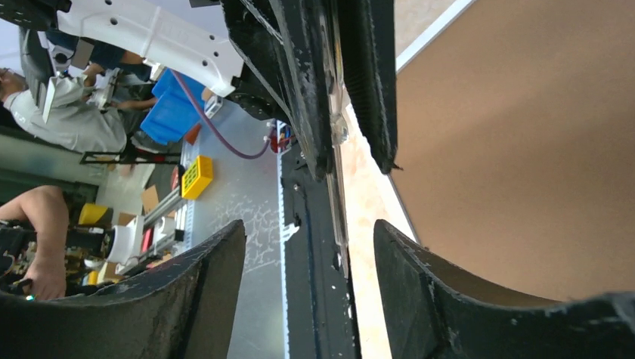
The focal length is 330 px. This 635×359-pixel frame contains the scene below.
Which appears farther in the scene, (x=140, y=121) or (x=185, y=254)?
(x=140, y=121)

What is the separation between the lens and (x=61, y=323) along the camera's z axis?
0.146 feet

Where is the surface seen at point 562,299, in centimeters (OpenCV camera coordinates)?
(18.0, 8.8, 23.6)

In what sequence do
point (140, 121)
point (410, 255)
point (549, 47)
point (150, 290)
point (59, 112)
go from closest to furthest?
point (150, 290) → point (410, 255) → point (549, 47) → point (59, 112) → point (140, 121)

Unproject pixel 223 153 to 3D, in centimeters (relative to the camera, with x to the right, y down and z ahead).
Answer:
(-21.9, -6.0, 75.9)

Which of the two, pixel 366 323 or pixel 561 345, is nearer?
pixel 561 345

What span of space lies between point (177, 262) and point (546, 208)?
279mm

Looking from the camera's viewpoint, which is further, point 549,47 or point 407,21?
point 407,21

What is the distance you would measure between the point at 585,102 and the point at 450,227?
15.0cm

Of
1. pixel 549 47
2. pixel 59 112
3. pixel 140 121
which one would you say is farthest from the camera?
pixel 140 121

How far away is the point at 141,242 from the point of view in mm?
1027

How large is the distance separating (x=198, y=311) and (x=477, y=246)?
0.27 metres

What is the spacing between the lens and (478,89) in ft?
1.08

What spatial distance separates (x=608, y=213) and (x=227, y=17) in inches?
10.93

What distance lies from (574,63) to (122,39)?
45.2 cm

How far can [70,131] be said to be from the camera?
241.5 centimetres

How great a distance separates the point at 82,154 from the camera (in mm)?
2623

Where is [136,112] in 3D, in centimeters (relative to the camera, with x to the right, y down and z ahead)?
(-149.9, -55.6, 269.1)

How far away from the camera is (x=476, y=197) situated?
12.00 inches

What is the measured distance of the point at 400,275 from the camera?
4.16 inches

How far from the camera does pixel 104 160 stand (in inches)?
104.85

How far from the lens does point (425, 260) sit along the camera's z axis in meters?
0.10

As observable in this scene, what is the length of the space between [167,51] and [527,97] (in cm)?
38.9
